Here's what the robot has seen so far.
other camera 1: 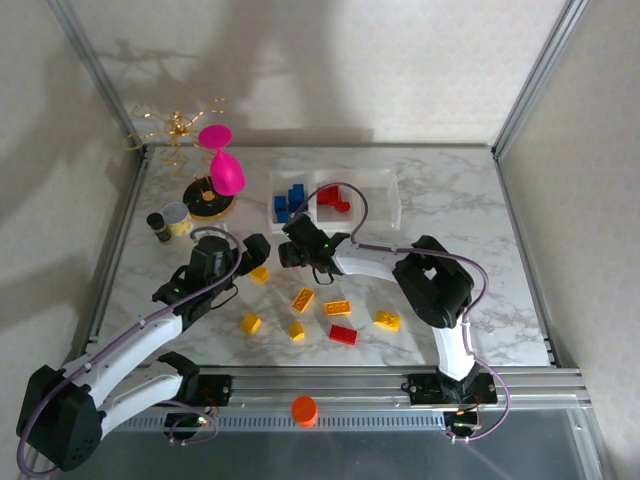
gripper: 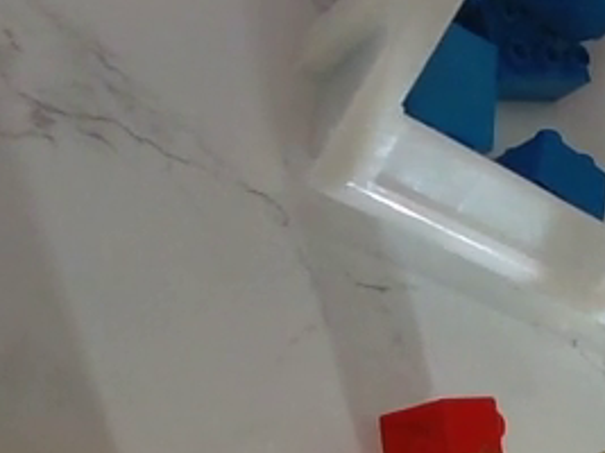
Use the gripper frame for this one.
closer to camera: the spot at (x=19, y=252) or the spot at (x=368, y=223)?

the spot at (x=19, y=252)

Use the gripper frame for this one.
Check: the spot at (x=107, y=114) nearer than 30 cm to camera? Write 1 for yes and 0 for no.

1

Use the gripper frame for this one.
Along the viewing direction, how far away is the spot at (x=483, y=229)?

25.7 cm

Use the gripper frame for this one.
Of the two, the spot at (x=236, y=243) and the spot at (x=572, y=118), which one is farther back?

the spot at (x=572, y=118)

